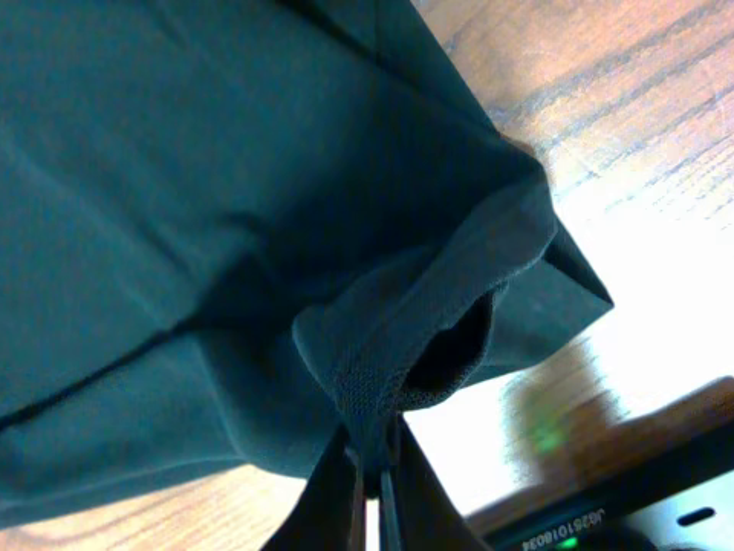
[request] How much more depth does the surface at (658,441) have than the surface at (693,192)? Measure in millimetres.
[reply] 42 mm
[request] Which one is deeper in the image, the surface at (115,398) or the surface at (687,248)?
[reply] the surface at (115,398)
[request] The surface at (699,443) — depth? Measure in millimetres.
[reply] 225 mm
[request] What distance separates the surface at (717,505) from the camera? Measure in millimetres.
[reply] 203 mm
